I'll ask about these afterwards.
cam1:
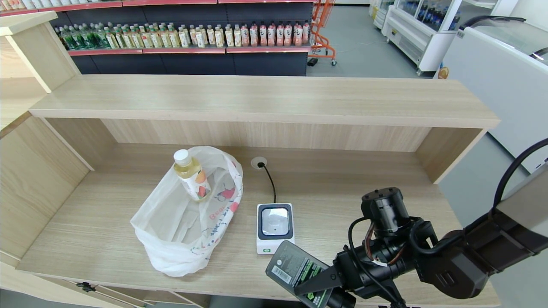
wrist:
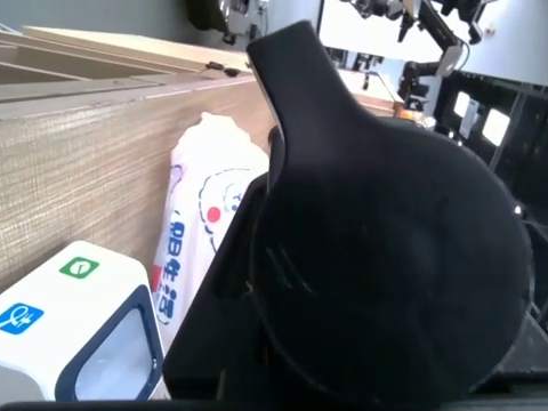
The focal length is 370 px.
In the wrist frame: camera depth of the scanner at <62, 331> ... 200 millimetres
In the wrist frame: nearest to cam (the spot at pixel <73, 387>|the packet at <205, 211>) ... the spot at pixel <73, 387>
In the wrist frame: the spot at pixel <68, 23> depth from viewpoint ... 1171 millimetres
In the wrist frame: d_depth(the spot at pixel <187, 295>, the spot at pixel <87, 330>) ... 136 millimetres
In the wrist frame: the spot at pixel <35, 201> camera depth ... 228 millimetres
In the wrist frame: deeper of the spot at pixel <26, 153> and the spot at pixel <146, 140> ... the spot at pixel <146, 140>
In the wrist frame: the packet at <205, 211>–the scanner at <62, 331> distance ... 161 millimetres
